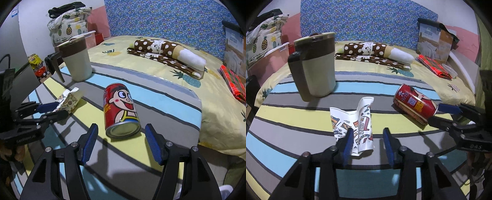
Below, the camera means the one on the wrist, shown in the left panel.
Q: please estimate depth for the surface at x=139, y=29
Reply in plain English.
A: The surface at x=139, y=29 appears at a camera distance of 94.4 cm.
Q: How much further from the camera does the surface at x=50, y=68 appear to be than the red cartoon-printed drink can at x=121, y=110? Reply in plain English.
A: Relative to the red cartoon-printed drink can at x=121, y=110, the surface at x=50, y=68 is further back by 74.5 cm.
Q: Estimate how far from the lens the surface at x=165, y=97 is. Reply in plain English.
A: The camera sees the surface at x=165, y=97 at a depth of 19.6 cm.
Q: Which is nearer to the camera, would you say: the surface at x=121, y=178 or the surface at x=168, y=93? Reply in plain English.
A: Between the surface at x=121, y=178 and the surface at x=168, y=93, the one closer to the camera is the surface at x=121, y=178.
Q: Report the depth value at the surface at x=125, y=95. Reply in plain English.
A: The surface at x=125, y=95 has a depth from the camera of 14.7 cm.
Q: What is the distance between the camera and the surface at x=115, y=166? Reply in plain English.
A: Along the camera's viewing axis, the surface at x=115, y=166 is 11.5 cm out.
